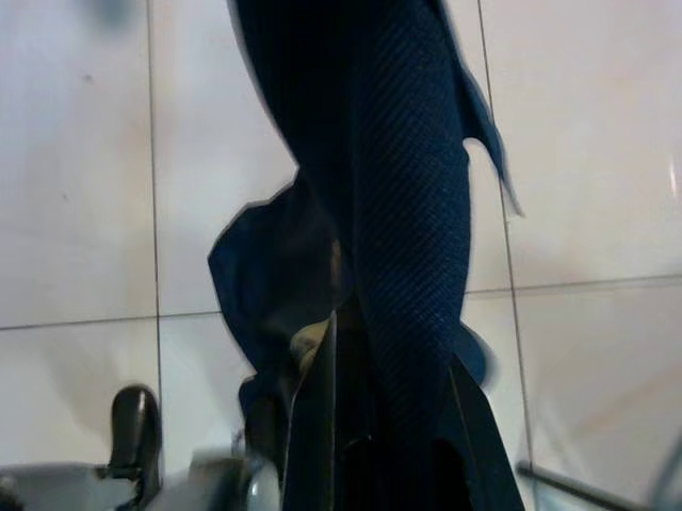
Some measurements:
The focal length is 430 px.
Is the separation between the point at <529, 315> and the camera under 54 cm?
Answer:
No.
How far would I have to move to get from the point at <108, 253> to the point at <133, 72> in a straight line (centimeters)?
Answer:
29.1
Which lies at the greater depth: the point at <145, 179> or the point at <493, 442>?
Answer:
point at <145, 179>
